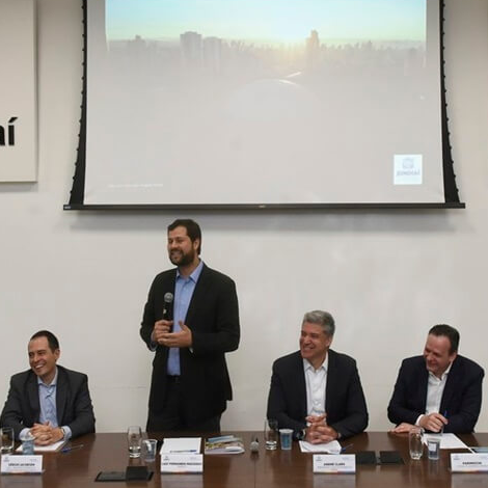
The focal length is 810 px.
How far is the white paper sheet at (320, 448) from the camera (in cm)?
349.6
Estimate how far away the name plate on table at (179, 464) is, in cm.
313.9
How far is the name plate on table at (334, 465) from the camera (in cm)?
312.9
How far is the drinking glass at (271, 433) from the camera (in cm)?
350.4
